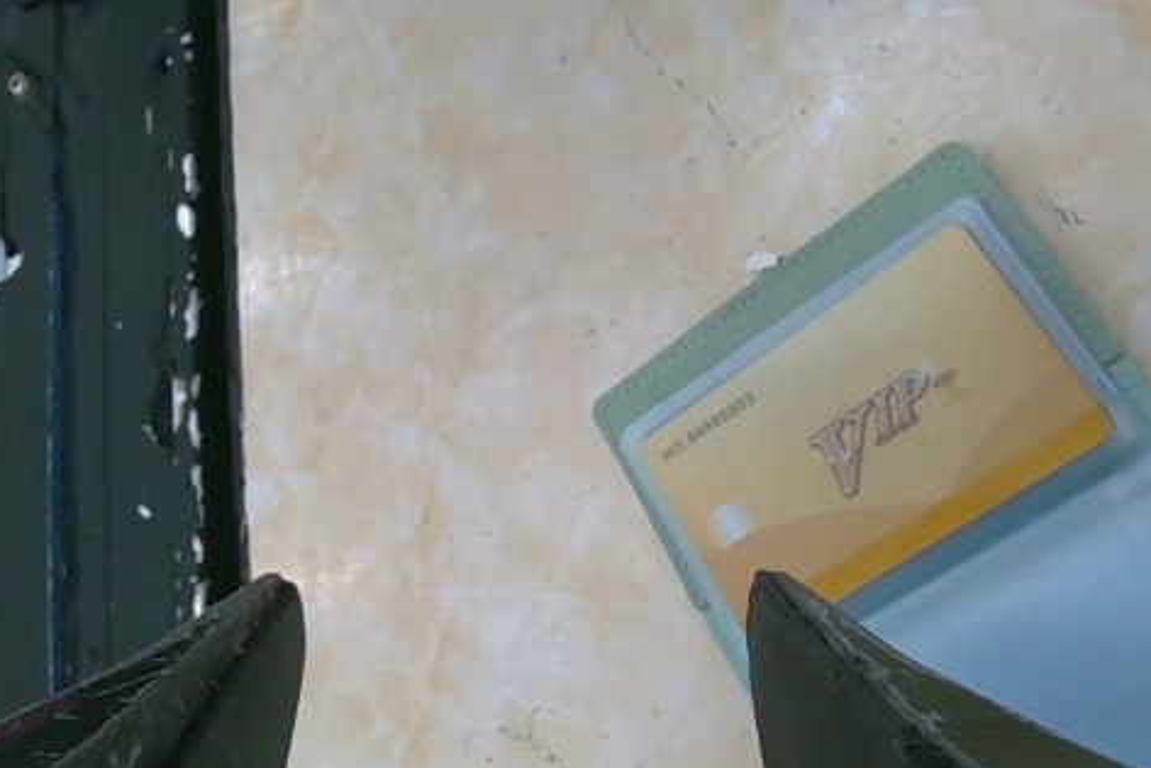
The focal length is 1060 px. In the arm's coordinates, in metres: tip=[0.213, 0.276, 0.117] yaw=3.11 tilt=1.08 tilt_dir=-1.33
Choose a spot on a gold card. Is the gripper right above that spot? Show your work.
Gold card: pixel (913, 408)
Going straight down, the gripper lands at: (722, 603)
Offset right in the image ≈ 0.044 m
Offset up in the image ≈ 0.040 m
Image right, in the arm's axes = (cos(yaw), sin(yaw)) = (cos(3.11), sin(3.11)) = (-1.000, 0.032)
Image up, in the arm's axes = (-sin(yaw), cos(yaw)) = (-0.032, -1.000)
Move = offset right × image right + offset up × image up = 0.044 × (-1.000, 0.032) + 0.040 × (-0.032, -1.000) = (-0.045, -0.039) m
New position = tip + move = (0.213, 0.276) + (-0.045, -0.039) = (0.168, 0.237) m
Distance to move = √((-0.045)² + (-0.039)²) = 0.060 m
Lined up (within 0.02 m)? 0.060 ≥ 0.02, so no
